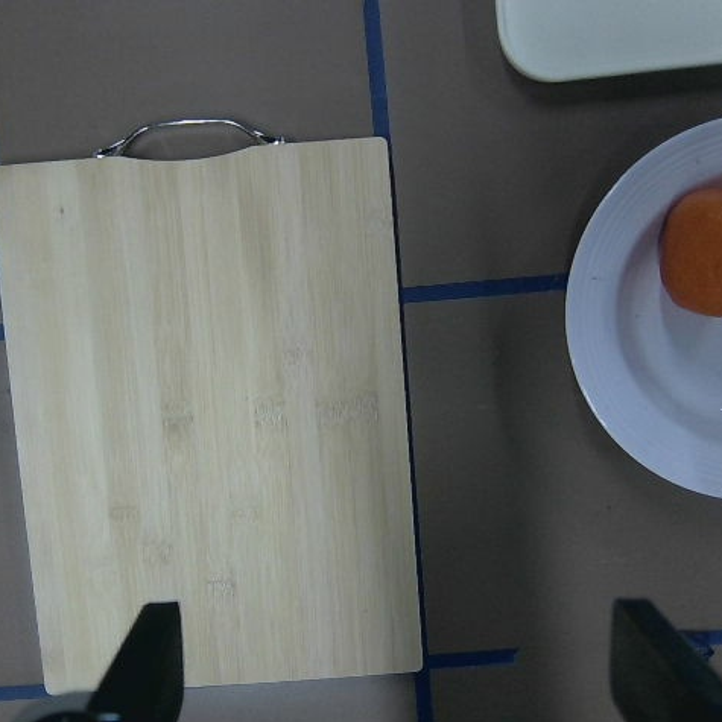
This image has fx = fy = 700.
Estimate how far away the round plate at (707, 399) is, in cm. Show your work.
Physical size ≈ 20.9 cm
Opposite edges: (691, 129), (691, 488)
Apparent size = 488 - 129 = 359 px
Depth = focal length × physical size / apparent size = 700 × 20.9 / 359 = 40.8 cm
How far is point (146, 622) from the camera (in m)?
0.137
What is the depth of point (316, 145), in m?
0.424
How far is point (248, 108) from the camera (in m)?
0.427
